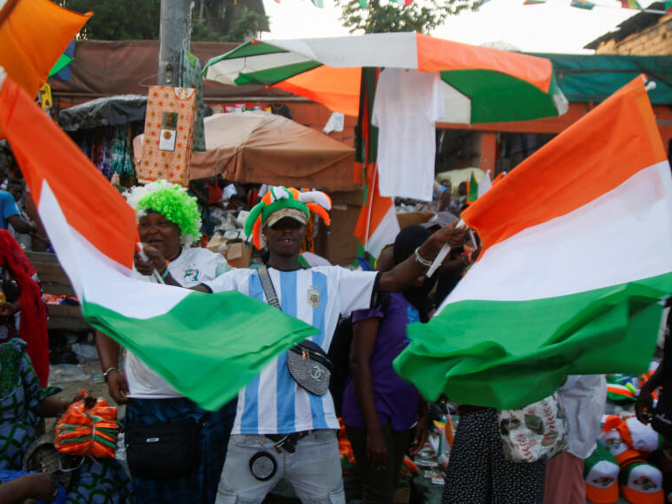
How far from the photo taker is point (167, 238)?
3.50m

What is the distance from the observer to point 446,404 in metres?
5.20

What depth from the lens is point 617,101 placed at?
2237mm

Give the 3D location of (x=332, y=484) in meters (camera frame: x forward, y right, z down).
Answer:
(2.70, -0.02, 1.05)

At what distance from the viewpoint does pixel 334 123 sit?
11277 millimetres

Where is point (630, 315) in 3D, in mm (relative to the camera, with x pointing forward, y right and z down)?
(1900, 926, 200)

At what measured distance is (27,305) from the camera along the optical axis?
389 cm

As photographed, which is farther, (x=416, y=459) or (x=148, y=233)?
(x=416, y=459)

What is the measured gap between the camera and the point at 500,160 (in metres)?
13.8

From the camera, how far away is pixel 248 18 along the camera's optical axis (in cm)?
1950

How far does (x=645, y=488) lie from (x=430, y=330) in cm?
338

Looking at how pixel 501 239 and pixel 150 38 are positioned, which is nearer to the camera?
pixel 501 239

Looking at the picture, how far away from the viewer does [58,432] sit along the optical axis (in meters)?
2.97

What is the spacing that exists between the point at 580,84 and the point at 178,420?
1208cm

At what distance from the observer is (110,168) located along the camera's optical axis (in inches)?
372

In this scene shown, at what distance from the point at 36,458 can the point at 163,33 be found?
325cm

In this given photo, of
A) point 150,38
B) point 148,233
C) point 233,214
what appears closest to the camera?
point 148,233

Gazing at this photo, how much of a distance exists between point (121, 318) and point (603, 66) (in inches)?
504

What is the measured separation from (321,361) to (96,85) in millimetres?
11550

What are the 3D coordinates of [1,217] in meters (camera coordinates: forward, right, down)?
(5.79, -3.31, -0.34)

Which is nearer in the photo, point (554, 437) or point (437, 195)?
point (554, 437)

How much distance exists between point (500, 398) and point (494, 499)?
1.40 metres

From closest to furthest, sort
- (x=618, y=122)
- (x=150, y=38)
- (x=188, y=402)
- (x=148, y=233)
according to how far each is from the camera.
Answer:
1. (x=618, y=122)
2. (x=188, y=402)
3. (x=148, y=233)
4. (x=150, y=38)
